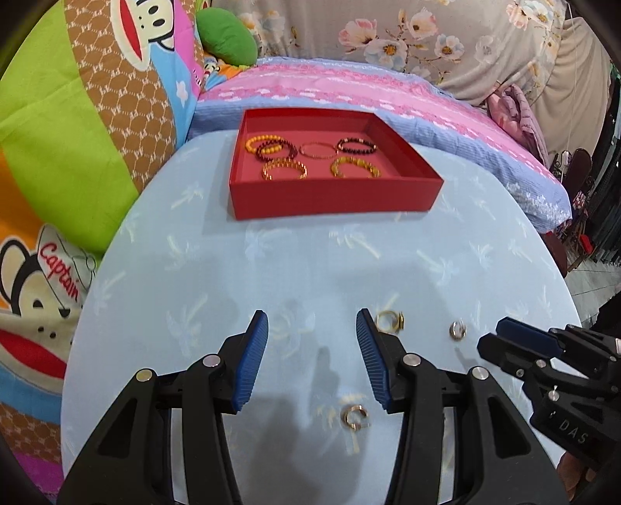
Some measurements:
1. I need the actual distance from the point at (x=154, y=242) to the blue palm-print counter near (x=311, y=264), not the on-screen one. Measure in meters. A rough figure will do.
0.17
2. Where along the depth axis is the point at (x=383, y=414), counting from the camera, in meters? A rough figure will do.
0.14
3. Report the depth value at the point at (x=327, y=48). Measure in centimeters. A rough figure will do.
85
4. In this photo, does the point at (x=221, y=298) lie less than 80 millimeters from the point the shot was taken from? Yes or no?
no
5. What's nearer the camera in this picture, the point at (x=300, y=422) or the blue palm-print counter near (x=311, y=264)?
point at (x=300, y=422)
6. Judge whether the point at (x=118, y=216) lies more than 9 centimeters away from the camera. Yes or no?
yes
